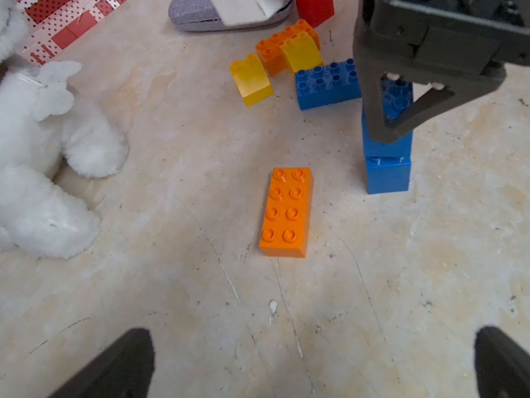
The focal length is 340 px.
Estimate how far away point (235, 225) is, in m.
0.28
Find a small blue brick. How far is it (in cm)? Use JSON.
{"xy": [326, 84], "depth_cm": 31.6}
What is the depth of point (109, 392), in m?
0.08
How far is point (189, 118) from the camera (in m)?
0.35
